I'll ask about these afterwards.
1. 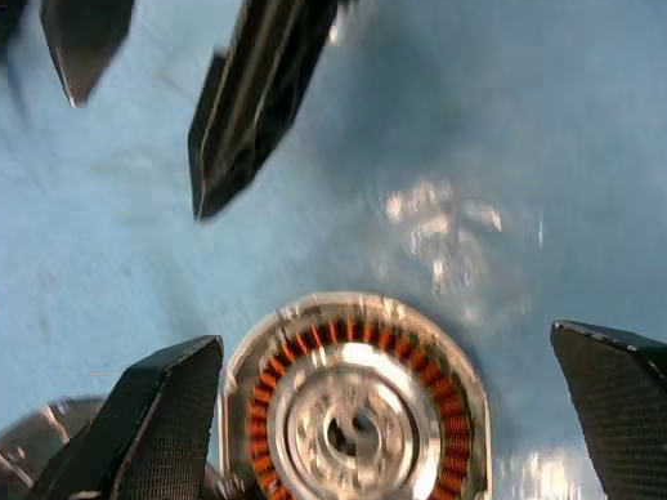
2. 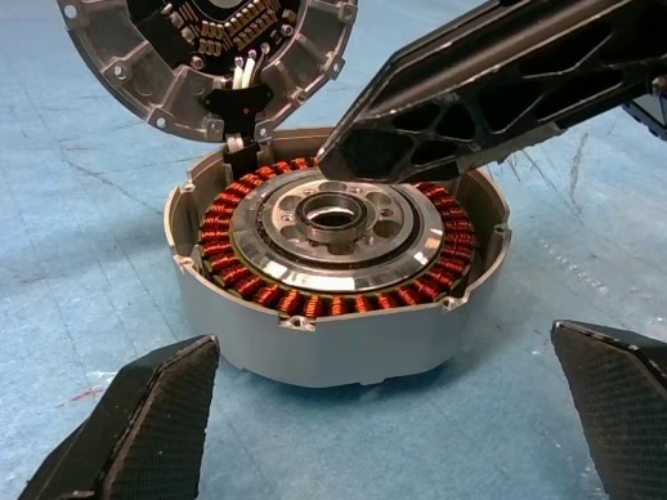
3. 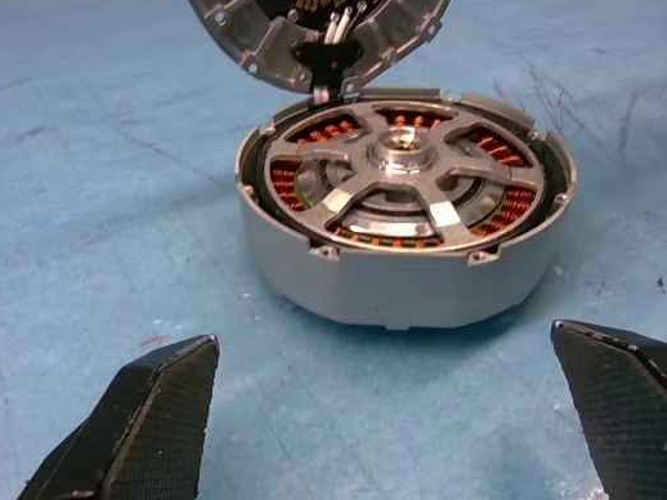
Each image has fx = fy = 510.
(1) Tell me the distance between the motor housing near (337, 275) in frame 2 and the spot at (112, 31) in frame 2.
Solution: 3.3 inches.
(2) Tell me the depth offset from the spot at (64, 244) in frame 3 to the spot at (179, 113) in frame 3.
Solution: 2.8 inches.
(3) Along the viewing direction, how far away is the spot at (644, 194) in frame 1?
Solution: 6.4 inches.
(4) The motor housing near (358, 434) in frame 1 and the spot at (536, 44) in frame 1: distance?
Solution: 5.6 inches.
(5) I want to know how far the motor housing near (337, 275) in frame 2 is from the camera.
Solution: 5.0 inches.
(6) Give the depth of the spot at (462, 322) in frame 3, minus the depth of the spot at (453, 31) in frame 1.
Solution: -1.9 inches.
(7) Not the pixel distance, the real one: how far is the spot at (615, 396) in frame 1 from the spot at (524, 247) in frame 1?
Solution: 3.6 inches.
